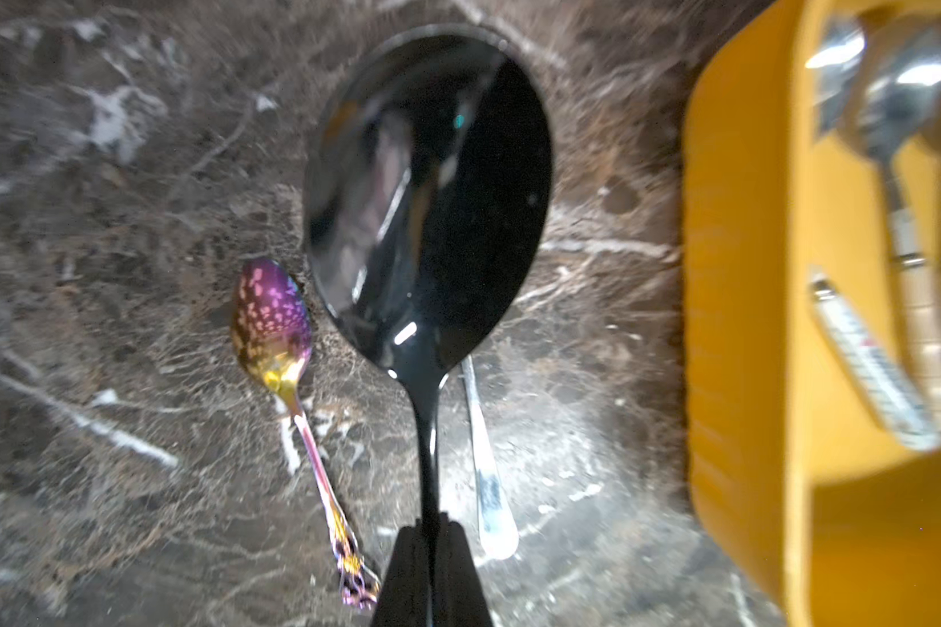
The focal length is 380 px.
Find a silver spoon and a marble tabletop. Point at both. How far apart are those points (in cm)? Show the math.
Silver spoon: at (486, 493), depth: about 18.7 cm
Marble tabletop: at (60, 405), depth: about 17.6 cm
Offset across the image: about 20.1 cm
Depth offset = 18.7 - 17.6 = 1.1 cm
Distance = sqrt(offset across the image^2 + depth offset^2) = sqrt(20.1^2 + 1.1^2) = 20.1 cm
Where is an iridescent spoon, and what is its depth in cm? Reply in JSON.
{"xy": [269, 322], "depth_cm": 16.1}
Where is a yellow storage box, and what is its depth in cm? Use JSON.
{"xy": [735, 287], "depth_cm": 13.8}
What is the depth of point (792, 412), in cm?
11.7
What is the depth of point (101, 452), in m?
0.179
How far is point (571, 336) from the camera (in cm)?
17.9
